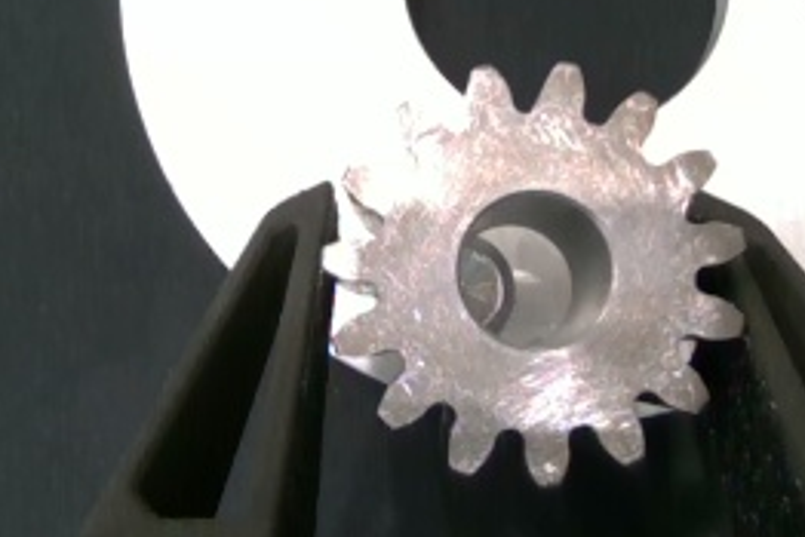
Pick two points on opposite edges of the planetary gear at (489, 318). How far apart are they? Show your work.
Real size ≈ 3.7 cm
Edges: (386, 422), (649, 160)
Apparent size = √((649 − 386)² + (422 − 160)²) = 371 px
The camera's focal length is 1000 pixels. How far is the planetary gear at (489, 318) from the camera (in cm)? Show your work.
Distance = focal length × real size / apparent size = 1000 × 3.7 / 371 = 10.0 cm
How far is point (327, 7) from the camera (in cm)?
15.2
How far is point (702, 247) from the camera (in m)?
0.100
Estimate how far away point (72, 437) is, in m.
0.153
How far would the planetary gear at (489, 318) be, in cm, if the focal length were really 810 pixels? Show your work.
Distance = focal length × real size / apparent size = 810 × 3.7 / 371 = 8.1 cm
